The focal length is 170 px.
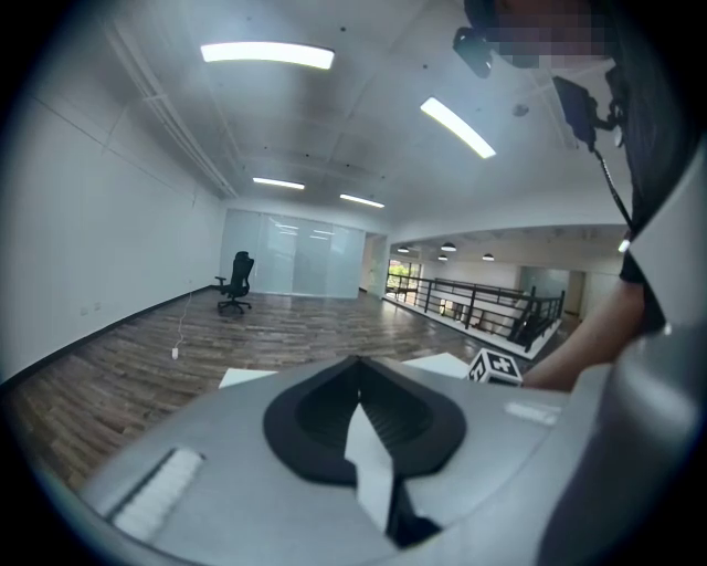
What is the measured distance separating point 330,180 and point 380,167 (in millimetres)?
1429

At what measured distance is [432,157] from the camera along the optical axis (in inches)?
108.78

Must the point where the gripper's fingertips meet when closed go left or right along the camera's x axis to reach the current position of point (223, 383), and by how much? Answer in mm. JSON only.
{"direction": "left", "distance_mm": 368}

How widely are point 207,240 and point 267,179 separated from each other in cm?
204.5

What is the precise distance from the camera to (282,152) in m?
3.05

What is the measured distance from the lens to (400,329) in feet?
9.72

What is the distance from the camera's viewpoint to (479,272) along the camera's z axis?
3977mm

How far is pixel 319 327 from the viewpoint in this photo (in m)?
2.62

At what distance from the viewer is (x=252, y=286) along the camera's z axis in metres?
4.09

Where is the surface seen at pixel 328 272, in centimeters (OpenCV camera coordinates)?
(-76.2, -17.9, 477.8)

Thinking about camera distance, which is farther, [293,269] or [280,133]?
[293,269]

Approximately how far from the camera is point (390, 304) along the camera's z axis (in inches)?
193.57

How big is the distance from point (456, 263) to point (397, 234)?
198.5cm

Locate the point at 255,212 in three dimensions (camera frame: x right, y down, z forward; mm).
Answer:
(-2672, -1775, 3949)

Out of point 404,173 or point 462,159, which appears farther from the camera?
point 404,173

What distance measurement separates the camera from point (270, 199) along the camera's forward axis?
4.02 metres

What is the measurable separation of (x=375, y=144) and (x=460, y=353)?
401.4 cm

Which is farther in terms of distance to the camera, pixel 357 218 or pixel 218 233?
pixel 357 218

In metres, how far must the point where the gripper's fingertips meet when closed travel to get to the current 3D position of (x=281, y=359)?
1.89

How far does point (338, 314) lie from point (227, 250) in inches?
134.66

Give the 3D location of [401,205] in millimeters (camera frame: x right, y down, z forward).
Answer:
(1459, -2315, 4904)

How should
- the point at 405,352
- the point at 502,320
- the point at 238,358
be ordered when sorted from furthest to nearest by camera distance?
the point at 502,320 → the point at 405,352 → the point at 238,358

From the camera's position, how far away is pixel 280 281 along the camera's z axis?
14.212 feet

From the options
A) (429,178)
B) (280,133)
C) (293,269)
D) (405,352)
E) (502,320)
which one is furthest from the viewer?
(293,269)

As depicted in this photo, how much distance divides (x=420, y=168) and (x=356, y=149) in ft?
4.80

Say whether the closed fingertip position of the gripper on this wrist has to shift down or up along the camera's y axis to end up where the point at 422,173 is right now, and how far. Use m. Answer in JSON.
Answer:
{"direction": "up", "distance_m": 2.483}

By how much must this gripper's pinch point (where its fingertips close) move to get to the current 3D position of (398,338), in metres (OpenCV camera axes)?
(0.685, 0.914, 2.441)
